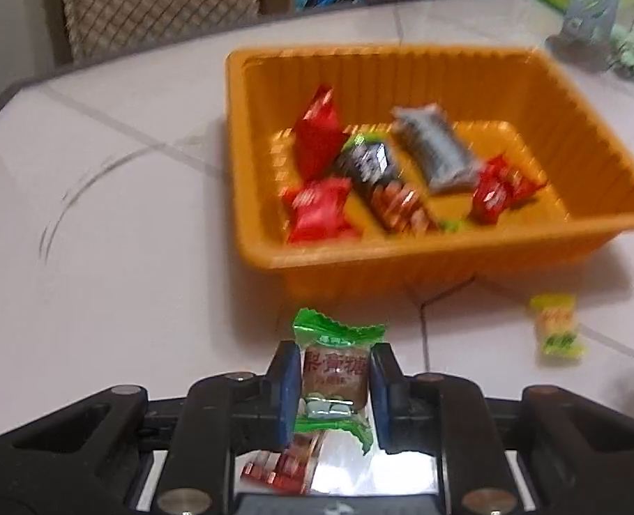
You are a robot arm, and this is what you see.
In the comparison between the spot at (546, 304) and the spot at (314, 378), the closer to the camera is the spot at (314, 378).
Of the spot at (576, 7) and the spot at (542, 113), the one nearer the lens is the spot at (542, 113).
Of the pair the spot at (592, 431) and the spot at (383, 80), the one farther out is the spot at (383, 80).
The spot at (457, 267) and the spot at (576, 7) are 16 in apart.
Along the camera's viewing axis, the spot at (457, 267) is 12 in out.
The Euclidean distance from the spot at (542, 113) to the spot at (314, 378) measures 14 in.
